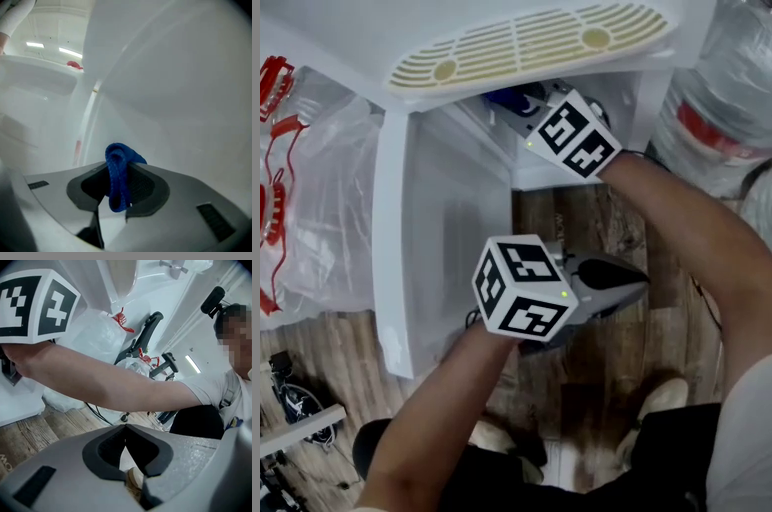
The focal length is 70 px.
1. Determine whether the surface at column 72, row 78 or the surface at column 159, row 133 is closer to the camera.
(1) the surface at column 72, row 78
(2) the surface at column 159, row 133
1
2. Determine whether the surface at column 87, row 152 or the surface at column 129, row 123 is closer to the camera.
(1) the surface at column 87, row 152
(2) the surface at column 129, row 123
1
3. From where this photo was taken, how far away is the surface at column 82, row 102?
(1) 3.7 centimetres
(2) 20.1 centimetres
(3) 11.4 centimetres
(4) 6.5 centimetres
3
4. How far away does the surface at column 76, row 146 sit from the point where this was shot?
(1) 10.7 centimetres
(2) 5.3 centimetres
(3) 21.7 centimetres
1
